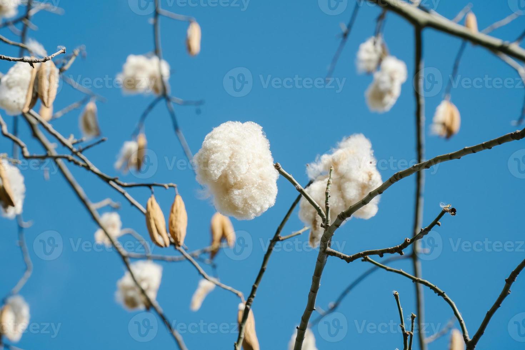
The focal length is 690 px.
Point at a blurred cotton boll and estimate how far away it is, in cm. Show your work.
Location: (344, 182)
Edges: (310, 244), (369, 140)
Apparent size = sqrt((369 - 310)^2 + (244 - 140)^2) = 120 px
Actual size ≈ 20.3 cm
Distance from the camera = focal length * actual size / apparent size = 690 * 20.3 / 120 = 116.7 cm
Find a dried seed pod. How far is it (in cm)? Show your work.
Location: (156, 223)
Edges: (151, 194), (162, 246)
Apparent size = sqrt((162 - 151)^2 + (246 - 194)^2) = 53 px
Actual size ≈ 9.1 cm
Distance from the camera = focal length * actual size / apparent size = 690 * 9.1 / 53 = 118.5 cm
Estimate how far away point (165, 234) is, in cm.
118.6
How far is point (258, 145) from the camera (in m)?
1.07
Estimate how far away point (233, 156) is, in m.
1.05
